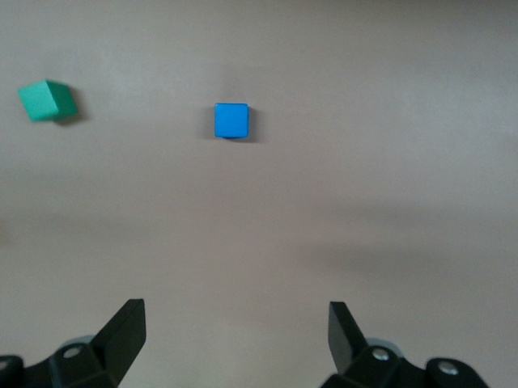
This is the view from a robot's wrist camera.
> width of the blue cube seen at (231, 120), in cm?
roughly 5.2cm
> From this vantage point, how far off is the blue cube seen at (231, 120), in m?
The depth is 0.466m.
